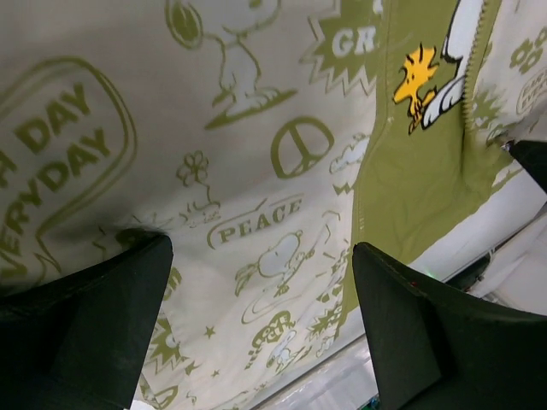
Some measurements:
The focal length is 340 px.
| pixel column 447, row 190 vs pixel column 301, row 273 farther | pixel column 447, row 190 |
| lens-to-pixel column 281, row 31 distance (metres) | 0.114 |
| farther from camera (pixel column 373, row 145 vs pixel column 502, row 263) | pixel column 502, row 263 |
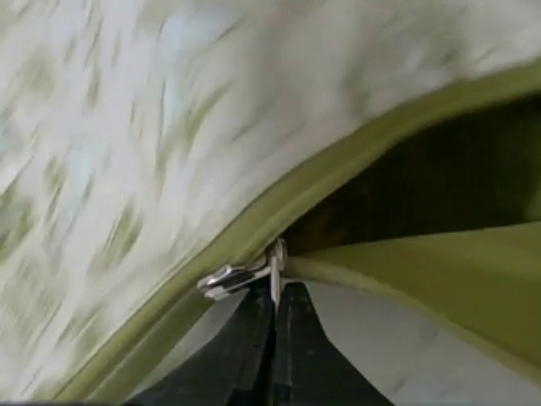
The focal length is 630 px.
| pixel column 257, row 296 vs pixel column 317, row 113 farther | pixel column 317, row 113 |
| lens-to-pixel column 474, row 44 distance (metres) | 0.201 |
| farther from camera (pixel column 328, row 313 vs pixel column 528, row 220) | pixel column 328, row 313 |
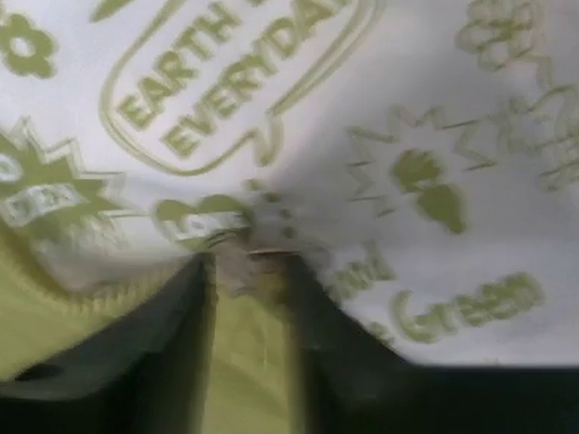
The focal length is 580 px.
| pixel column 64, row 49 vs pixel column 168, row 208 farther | pixel column 168, row 208 |
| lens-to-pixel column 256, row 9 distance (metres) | 0.123 |
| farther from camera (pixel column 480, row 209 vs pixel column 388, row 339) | pixel column 388, row 339 |
